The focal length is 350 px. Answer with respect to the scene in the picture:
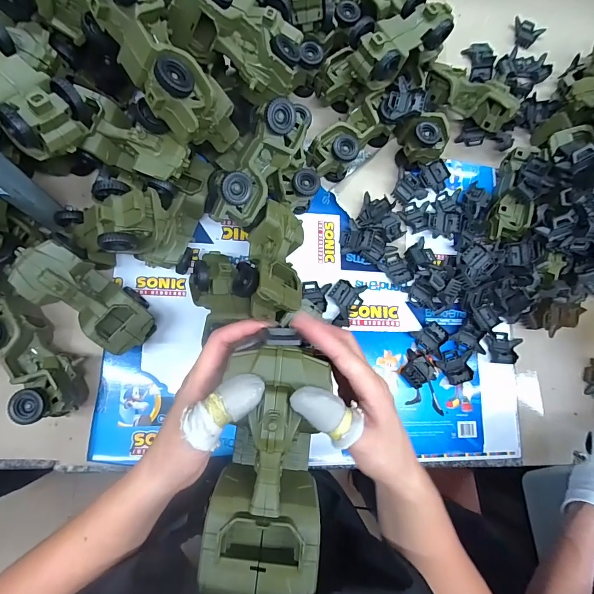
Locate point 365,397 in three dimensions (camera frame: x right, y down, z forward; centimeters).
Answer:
(4.8, 7.1, 24.2)

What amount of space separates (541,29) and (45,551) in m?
1.11

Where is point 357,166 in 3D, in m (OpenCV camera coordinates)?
(0.112, -0.245, 0.660)

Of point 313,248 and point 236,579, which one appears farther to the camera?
point 313,248

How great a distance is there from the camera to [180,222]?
534 millimetres

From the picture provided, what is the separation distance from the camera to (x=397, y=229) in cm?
61.9

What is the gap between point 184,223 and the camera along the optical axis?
0.55m

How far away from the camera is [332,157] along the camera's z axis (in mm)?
577

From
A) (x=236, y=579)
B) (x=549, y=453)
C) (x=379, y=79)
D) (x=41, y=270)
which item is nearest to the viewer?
(x=236, y=579)

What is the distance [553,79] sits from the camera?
72.7 cm

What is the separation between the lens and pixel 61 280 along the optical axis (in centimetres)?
41.9

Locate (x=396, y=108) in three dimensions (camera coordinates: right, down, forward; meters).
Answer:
(0.163, -0.310, 0.583)

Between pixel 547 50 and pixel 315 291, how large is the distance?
2.298 ft

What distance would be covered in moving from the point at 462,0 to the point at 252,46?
531 mm

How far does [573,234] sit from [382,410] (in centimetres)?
52.0

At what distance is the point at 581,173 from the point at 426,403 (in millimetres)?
429

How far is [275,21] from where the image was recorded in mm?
508

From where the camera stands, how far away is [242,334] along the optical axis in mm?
259

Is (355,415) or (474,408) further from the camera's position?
(474,408)

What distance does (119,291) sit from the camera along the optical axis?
1.556 ft

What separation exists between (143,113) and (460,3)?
71.1 centimetres

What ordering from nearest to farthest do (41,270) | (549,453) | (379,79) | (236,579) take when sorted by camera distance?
(236,579) → (41,270) → (379,79) → (549,453)
